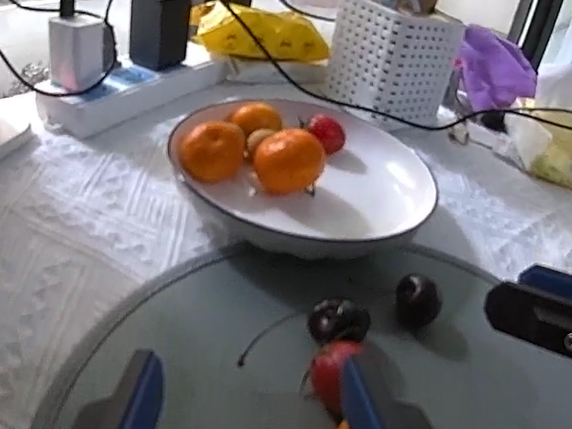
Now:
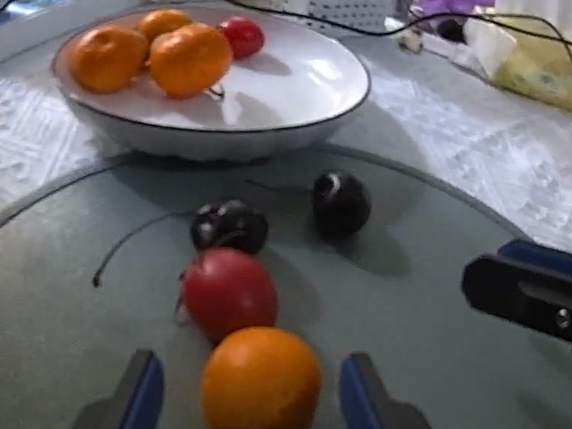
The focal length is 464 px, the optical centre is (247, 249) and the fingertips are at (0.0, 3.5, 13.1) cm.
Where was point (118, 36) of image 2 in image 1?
[226, 133]
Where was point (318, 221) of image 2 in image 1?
[400, 313]
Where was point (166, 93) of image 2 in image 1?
[265, 187]
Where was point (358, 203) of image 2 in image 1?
[432, 301]
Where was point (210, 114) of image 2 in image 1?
[306, 212]
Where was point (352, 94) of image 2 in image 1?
[425, 203]
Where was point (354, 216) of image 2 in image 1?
[429, 310]
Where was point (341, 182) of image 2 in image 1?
[421, 284]
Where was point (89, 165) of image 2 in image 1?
[206, 253]
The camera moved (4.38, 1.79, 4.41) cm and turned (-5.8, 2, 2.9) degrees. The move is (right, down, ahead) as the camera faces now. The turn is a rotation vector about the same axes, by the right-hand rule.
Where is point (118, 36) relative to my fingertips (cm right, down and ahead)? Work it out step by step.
In image 1: (226, 133)
Lens distortion: too large to triangulate
Estimated depth ≈ 22.8 cm
Right of the camera ≈ -7.0 cm
Down from the camera ≈ -11.6 cm
From the fingertips = (right, down, depth) - fingertips = (-7.0, -11.6, 22.8) - (0.0, 3.5, 13.1) = (-7.0, -15.1, 9.7) cm
Between the fingers? no
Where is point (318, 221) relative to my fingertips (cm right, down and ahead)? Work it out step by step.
In image 1: (400, 313)
Lens distortion: too large to triangulate
Estimated depth ≈ 18.6 cm
Right of the camera = (x - centre x) * depth / focal length = (318 - 247) * 18.6 / 464 = 2.8 cm
Down from the camera = (y - centre y) * depth / focal length = (221 - 249) * 18.6 / 464 = -1.1 cm
From the fingertips = (right, down, depth) - fingertips = (2.8, -1.1, 18.6) - (0.0, 3.5, 13.1) = (2.8, -4.6, 5.5) cm
Between the fingers? no
